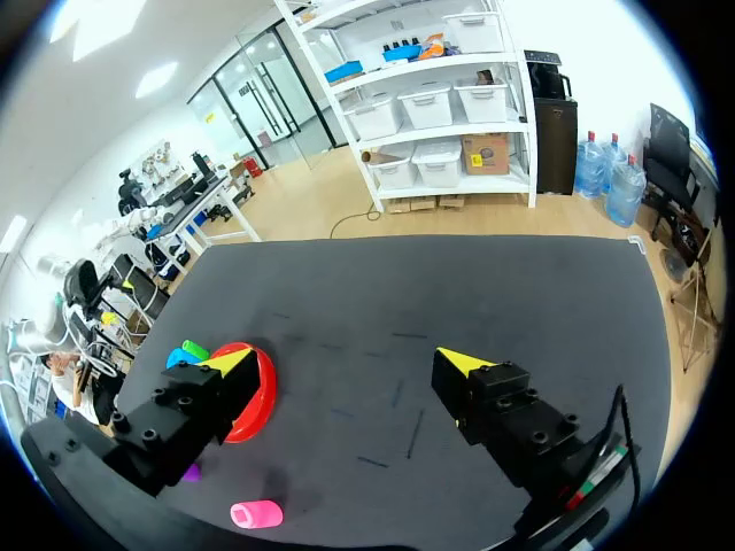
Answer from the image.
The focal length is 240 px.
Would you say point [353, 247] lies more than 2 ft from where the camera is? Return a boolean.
False

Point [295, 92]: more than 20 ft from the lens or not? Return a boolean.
False

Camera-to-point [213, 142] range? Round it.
13 ft.

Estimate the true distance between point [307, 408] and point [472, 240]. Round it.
1 ft.

